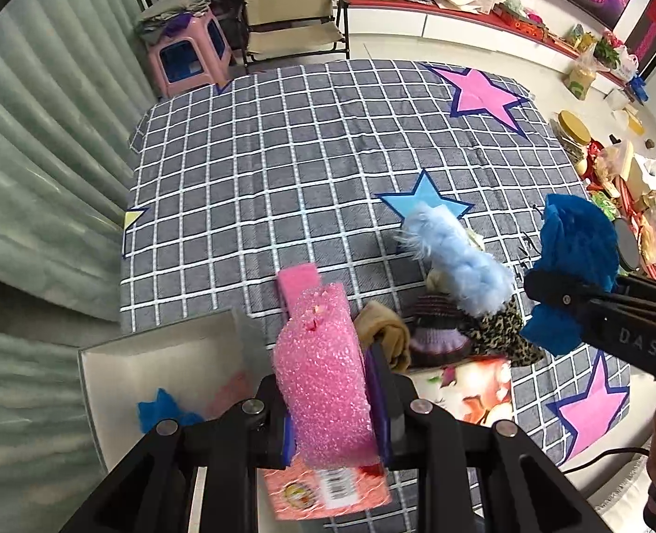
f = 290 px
The additional distance from the camera to point [181, 255], beyond point [321, 447], is 0.270 m.
The additional distance from the camera to the pink stool at [188, 55], beyond the pink foam sponge at [321, 378], is 0.865 m.
The additional distance from the camera to the grey checked sheet at [272, 172], beyond the blue scrap at [160, 410], is 0.125 m.
The additional distance from the camera to the tan cloth at [385, 331], beyond point [497, 448], is 0.193 m.
The camera sees the leopard-print cloth at [501, 331] at a depth of 0.272 m.
Of point [257, 251] and point [306, 325], the one nearer the lens is point [306, 325].
Looking through the camera, the pale open box at [109, 363] is about 0.258 m away.
